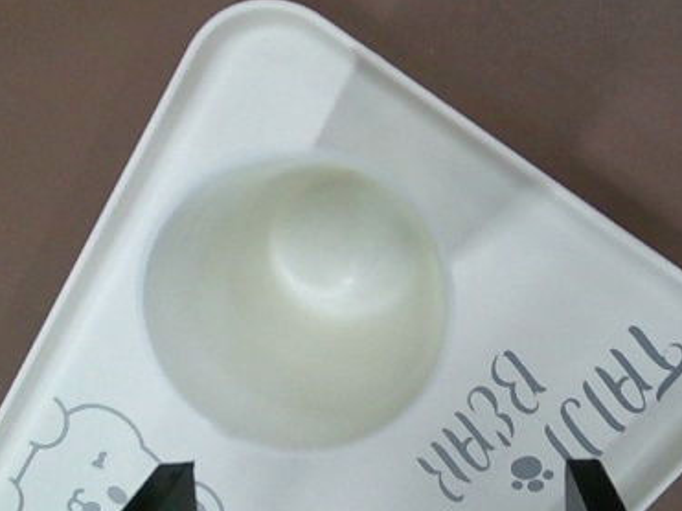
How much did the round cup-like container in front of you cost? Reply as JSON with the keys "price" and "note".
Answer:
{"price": null, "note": "The price can't be told from the photo."}
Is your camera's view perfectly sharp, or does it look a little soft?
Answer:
The view looks a little soft, without crisp fine detail.
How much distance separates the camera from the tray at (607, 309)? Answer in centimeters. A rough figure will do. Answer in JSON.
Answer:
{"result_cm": 23}
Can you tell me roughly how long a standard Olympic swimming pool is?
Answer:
50 metres
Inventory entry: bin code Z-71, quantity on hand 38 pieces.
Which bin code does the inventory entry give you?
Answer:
The inventory entry gives the bin code Z-71.
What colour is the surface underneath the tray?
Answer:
Brown
